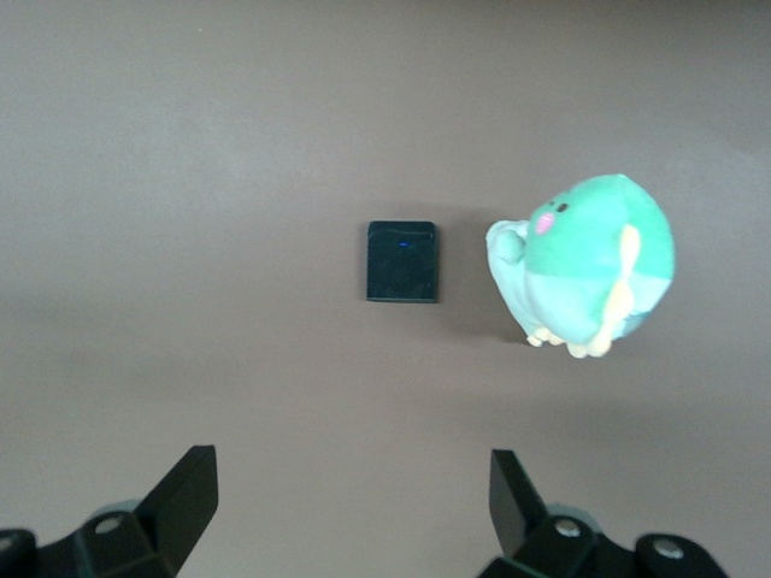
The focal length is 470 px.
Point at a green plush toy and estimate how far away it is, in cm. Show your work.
Location: (582, 271)
Edge pixels: (555, 196), (621, 336)
Apparent span = √((621 - 555)² + (336 - 196)²) = 155 px
True span ≈ 11.2 cm
Distance from the camera = focal length × true span / apparent span = 470 × 11.2 / 155 = 34.0 cm
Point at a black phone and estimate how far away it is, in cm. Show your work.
Location: (402, 247)
Edge pixels: (401, 301), (403, 221)
Apparent span = √((403 - 401)² + (301 - 221)²) = 80 px
True span ≈ 8.3 cm
Distance from the camera = focal length × true span / apparent span = 470 × 8.3 / 80 = 48.8 cm
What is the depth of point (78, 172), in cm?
49.7
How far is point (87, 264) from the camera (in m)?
0.51
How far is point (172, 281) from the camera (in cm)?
50.8
